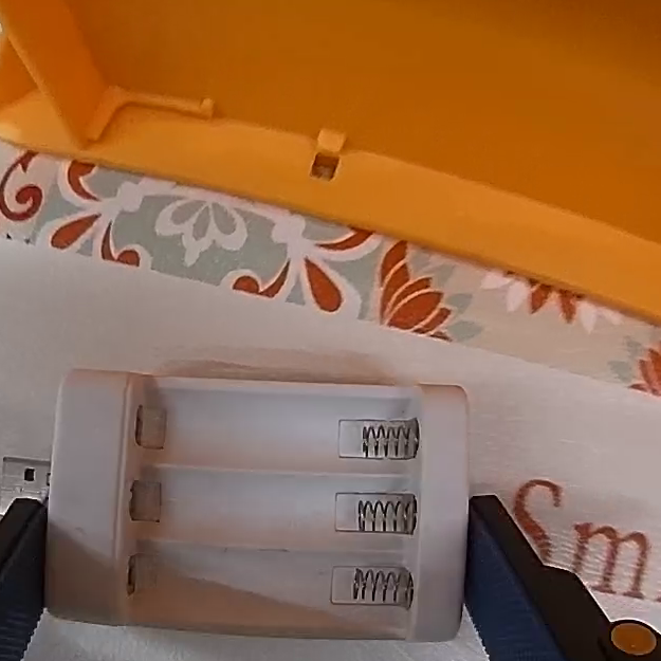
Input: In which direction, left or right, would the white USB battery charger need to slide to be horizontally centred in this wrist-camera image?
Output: right
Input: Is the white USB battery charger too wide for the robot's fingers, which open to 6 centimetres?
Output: no
